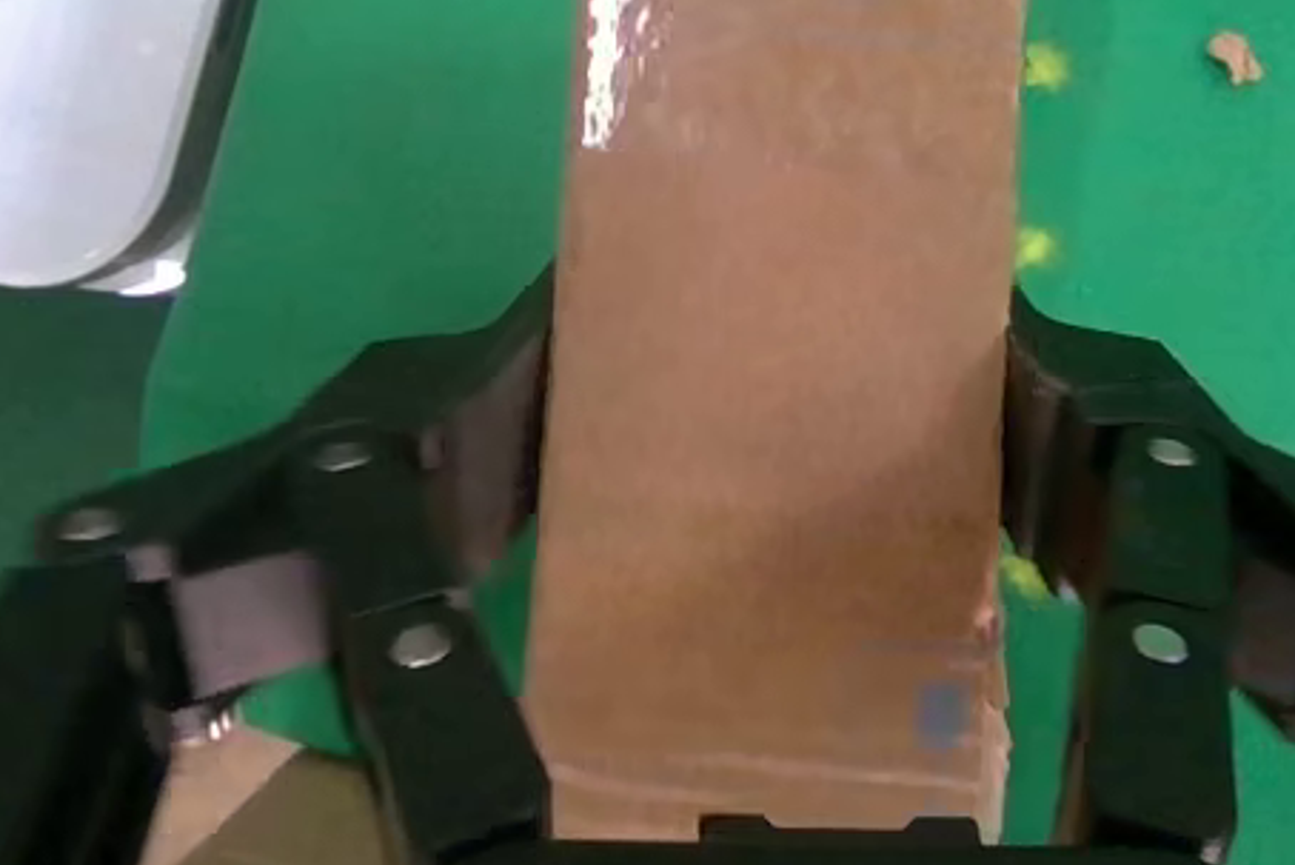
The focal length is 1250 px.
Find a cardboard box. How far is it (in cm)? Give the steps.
Position in the image: (768, 680)
Endpoints: (566, 199), (1010, 219)
Span in the image = √((1010 - 566)² + (219 - 199)²) = 444 px
Actual span ≈ 4.9 cm
Distance from the camera = focal length · actual span / span in the image = 1250 · 4.9 / 444 = 13.8 cm
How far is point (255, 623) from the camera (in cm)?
11.1
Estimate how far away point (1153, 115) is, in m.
0.38
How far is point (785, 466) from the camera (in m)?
0.14
